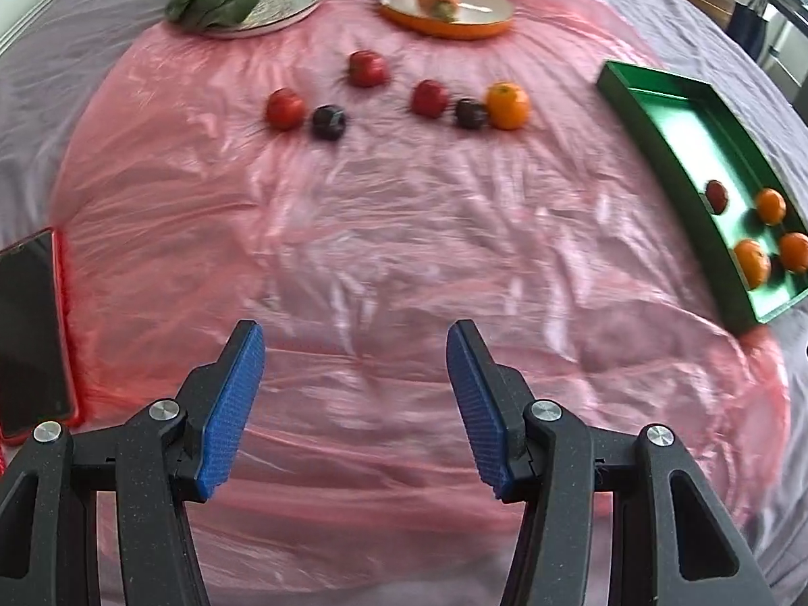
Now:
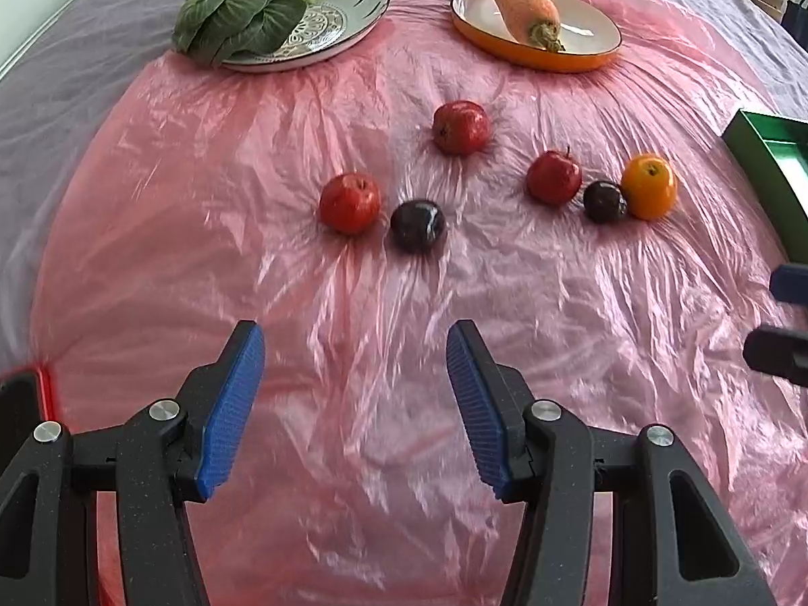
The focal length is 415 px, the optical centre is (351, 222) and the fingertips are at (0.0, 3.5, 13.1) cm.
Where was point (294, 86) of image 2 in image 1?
[253, 45]
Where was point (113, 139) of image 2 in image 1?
[123, 74]
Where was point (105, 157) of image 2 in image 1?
[117, 86]
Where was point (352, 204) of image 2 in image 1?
[284, 107]
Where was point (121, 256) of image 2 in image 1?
[128, 142]
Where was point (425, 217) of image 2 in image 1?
[331, 114]
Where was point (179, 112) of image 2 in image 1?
[172, 58]
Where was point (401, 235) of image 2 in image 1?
[316, 127]
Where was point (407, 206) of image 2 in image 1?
[320, 109]
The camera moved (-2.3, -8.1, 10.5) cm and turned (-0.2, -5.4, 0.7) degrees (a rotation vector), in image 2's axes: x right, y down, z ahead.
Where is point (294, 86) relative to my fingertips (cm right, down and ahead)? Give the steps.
Match in image 1: (253, 45)
Lens distortion: too large to triangulate
Depth by eye ≈ 29.3 cm
Right of the camera ≈ -4.2 cm
Down from the camera ≈ -10.1 cm
From the fingertips = (right, down, depth) − fingertips = (-4.2, -10.1, 29.3) − (0.0, 3.5, 13.1) = (-4.2, -13.6, 16.2) cm
Would closing now pinch that exact spot? no
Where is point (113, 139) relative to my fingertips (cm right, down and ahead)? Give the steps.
Match in image 1: (123, 74)
Lens distortion: too large to triangulate
Depth by eye ≈ 24.1 cm
Right of the camera ≈ -15.9 cm
Down from the camera ≈ -5.6 cm
From the fingertips = (right, down, depth) − fingertips = (-15.9, -5.6, 24.1) − (0.0, 3.5, 13.1) = (-15.9, -9.1, 11.0) cm
Would closing now pinch that exact spot? no
